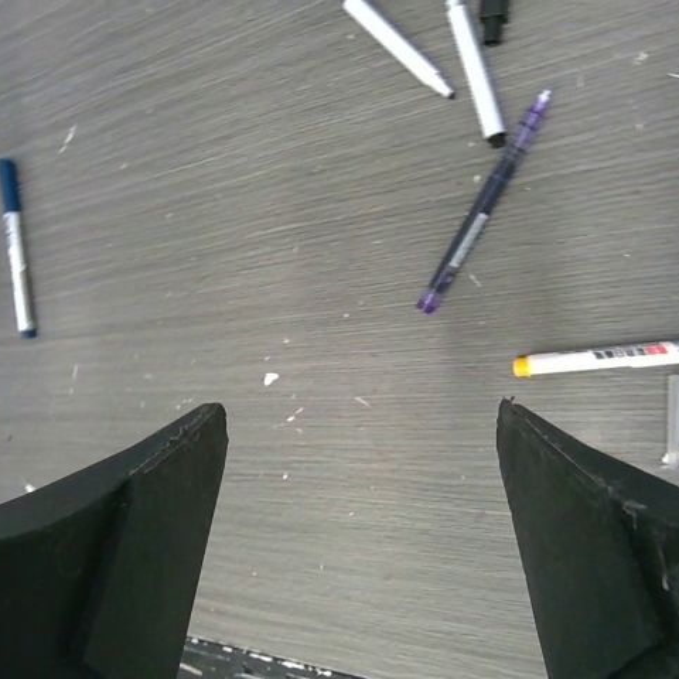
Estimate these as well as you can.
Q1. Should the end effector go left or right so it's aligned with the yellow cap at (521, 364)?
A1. The answer is right.

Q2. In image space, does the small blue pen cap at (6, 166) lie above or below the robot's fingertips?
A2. In the picture, the small blue pen cap at (6, 166) is above the robot's fingertips.

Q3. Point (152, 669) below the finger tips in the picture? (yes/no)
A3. Yes.

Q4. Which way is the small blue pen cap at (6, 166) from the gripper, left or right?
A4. Left, that's it.

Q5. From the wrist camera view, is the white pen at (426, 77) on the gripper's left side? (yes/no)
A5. No.

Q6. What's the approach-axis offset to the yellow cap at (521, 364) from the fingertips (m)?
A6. Approximately 0.086m.

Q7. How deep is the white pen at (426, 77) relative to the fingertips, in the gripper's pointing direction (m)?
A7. Around 0.201m to go.

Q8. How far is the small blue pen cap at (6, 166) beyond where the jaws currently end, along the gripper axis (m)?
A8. About 0.298m, forward only.

